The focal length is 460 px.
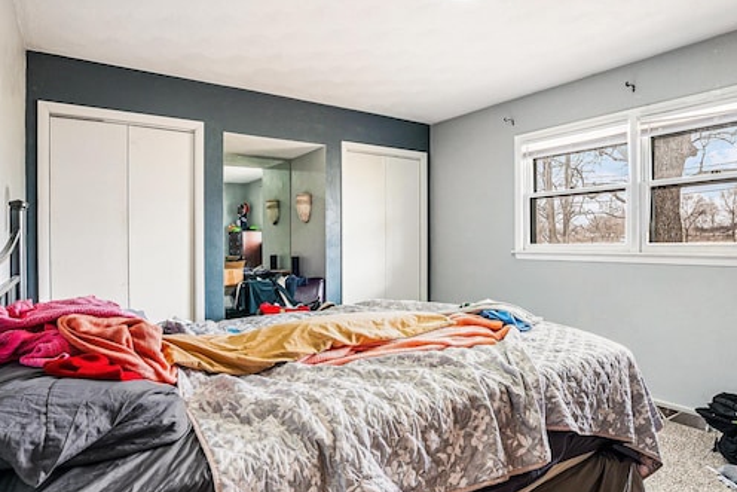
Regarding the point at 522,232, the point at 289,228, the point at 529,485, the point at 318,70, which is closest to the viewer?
the point at 529,485

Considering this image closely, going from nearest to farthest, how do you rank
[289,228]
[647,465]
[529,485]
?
[529,485] < [647,465] < [289,228]

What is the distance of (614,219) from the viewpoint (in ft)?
11.9

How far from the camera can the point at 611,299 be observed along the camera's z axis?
3.53m

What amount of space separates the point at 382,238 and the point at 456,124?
4.69ft

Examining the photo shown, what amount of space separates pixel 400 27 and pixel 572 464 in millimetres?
2490

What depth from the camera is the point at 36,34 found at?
9.37 ft

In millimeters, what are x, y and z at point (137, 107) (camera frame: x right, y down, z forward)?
(-1738, -1037, 3461)

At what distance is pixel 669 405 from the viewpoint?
321cm

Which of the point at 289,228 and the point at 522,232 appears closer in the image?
the point at 522,232

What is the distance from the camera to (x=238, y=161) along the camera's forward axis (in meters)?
4.78

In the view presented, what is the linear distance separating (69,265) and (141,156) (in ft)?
3.10

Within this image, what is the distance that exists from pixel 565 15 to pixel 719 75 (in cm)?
118

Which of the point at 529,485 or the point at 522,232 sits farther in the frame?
the point at 522,232

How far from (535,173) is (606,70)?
0.98m

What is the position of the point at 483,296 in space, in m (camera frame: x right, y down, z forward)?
(1.13, 0.50, 4.48)

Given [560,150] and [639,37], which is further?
[560,150]

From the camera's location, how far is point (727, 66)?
2926mm

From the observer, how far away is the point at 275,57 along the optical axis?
326 centimetres

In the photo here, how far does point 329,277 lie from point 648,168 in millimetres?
2806

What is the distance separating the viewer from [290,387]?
4.42 feet

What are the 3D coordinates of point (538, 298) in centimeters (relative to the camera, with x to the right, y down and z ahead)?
(150, 46, 402)

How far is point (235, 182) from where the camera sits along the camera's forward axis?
476cm
